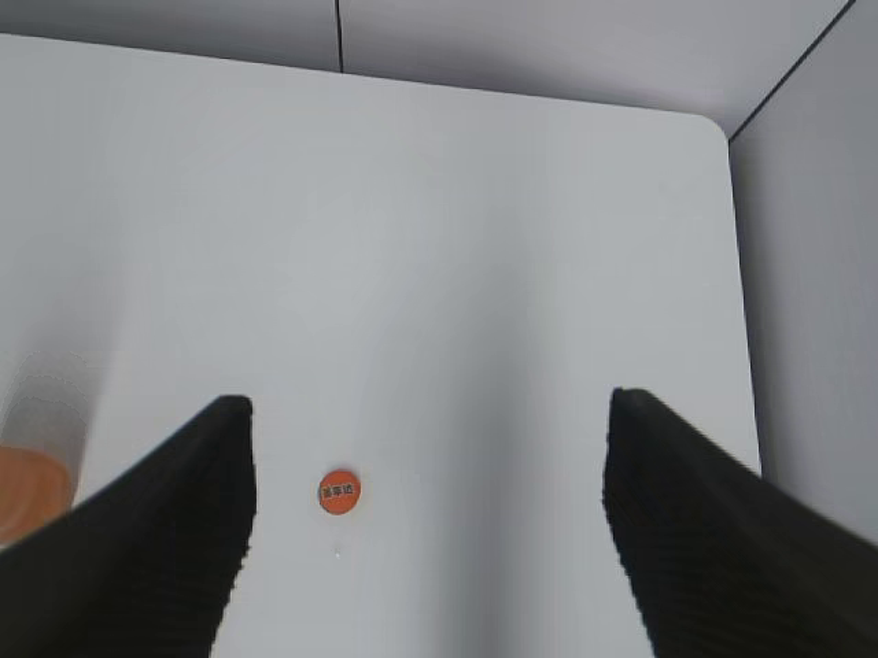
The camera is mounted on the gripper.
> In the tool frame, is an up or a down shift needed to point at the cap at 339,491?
down
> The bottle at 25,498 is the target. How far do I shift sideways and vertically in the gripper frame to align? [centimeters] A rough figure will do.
26 cm to the left, 22 cm down
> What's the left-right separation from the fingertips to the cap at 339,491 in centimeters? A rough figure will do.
6 cm to the left
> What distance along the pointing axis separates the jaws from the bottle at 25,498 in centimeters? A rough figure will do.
25 cm
